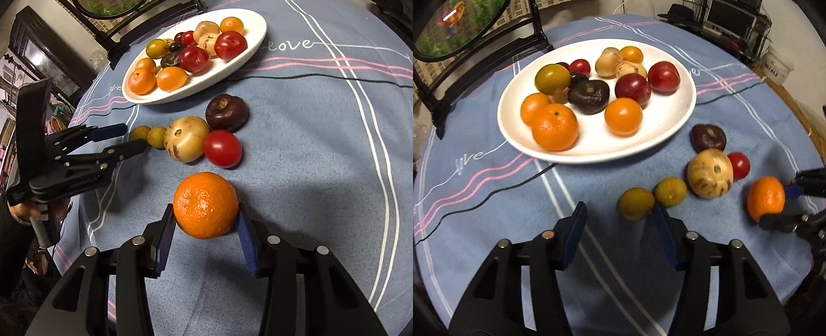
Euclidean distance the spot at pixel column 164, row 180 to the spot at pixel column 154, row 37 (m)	0.462
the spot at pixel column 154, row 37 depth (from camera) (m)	0.375
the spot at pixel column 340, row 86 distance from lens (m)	0.116
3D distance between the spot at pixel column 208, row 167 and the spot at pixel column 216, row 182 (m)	0.050
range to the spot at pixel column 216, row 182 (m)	0.105
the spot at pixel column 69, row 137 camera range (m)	0.154
